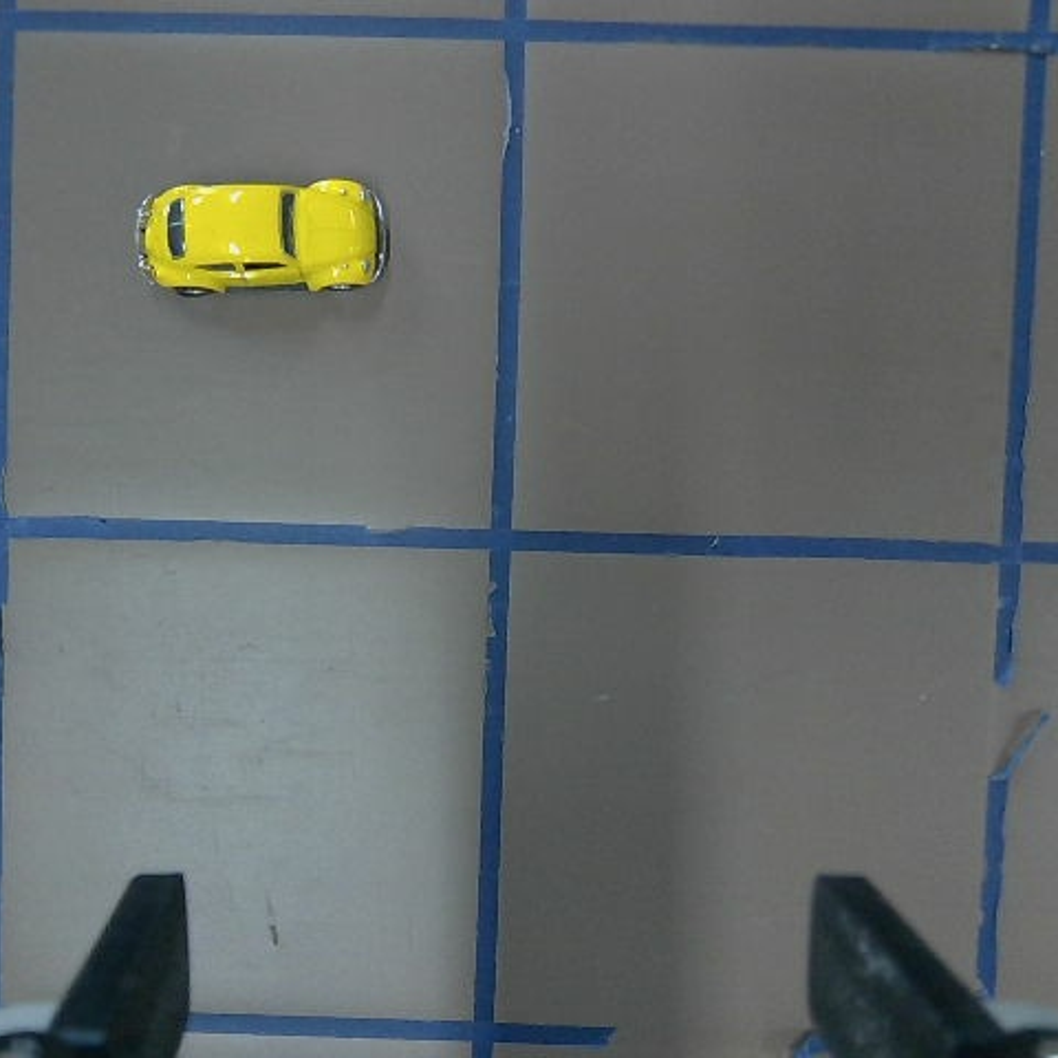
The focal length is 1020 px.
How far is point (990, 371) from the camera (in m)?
0.479
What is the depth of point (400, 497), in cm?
48.7
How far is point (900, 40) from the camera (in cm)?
47.3
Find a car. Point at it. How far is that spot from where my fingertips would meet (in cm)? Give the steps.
Where the fingertips would meet: at (490, 898), depth ≈ 16.0 cm
Car: at (208, 236), depth ≈ 44.9 cm
Ahead = object depth − fingertip depth = 44.9 − 16.0 = 28.9 cm
Right of the fingertips ≈ -10.3 cm
Down from the fingertips ≈ -18.6 cm
Total distance = √(ahead² + right² + down²) = √(28.9² + (-10.3)² + (-18.6)²) = 35.9 cm
